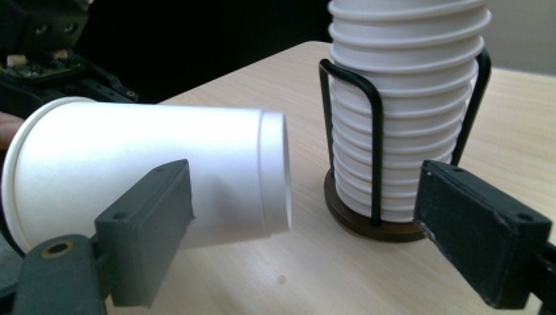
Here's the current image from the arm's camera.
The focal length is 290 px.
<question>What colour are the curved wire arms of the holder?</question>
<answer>The wire arms are black.</answer>
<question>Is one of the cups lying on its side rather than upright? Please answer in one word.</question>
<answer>Yes</answer>
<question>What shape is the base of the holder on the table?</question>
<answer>Round, like a disc</answer>
<question>How far is pixel (43, 185) away from pixel (134, 190)? [inches] No need to be exact.</question>
<answer>Roughly 3 in.</answer>
<question>Pixel (383, 110) farther than pixel (214, 143) by? [inches] No need to be exact.</question>
<answer>2 in farther.</answer>
